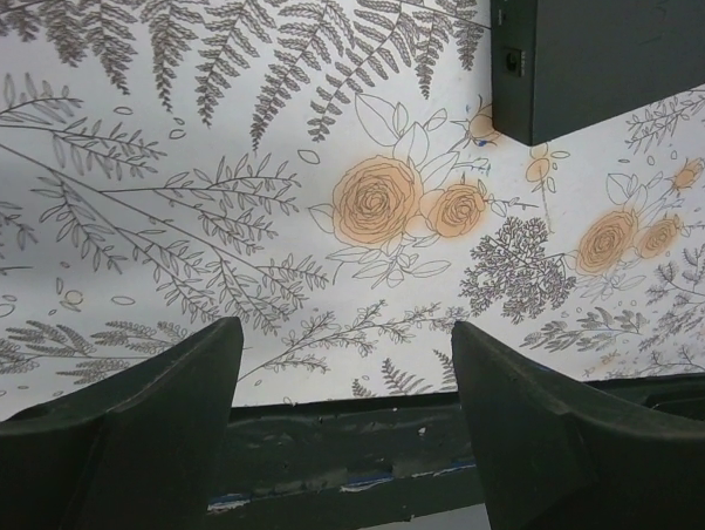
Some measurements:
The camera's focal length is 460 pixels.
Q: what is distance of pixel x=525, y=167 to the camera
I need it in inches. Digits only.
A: 8.2
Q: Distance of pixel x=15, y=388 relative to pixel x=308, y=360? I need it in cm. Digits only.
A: 12.1
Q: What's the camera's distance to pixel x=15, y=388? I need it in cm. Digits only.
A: 17.8
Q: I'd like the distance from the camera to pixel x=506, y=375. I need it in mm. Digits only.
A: 98
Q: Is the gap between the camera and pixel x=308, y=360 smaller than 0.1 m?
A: no
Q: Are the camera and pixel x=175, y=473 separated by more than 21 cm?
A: no
